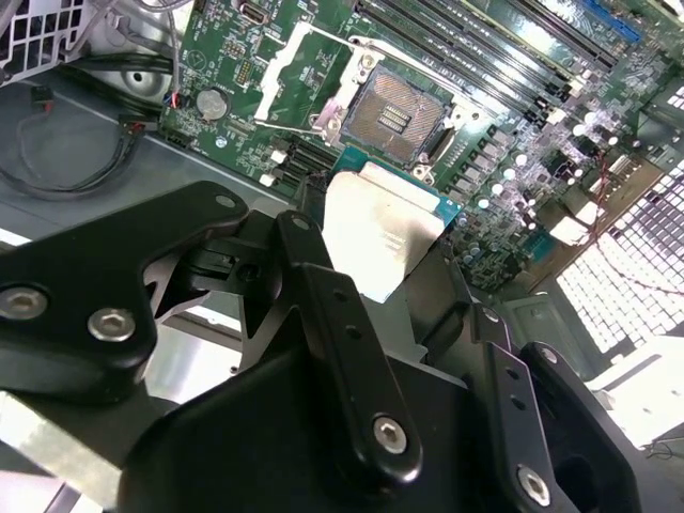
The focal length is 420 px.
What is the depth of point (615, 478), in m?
0.08
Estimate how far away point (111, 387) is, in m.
0.06
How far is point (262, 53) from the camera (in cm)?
26.9
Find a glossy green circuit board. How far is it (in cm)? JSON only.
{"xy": [530, 66], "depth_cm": 26.6}
